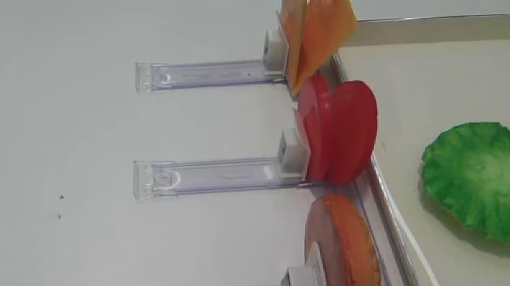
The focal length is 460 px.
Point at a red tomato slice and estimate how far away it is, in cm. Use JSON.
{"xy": [353, 104], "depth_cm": 35.0}
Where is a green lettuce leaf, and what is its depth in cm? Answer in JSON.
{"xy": [467, 160], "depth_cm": 38.6}
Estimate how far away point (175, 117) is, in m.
0.45
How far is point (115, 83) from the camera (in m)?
0.48
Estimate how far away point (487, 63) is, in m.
0.48
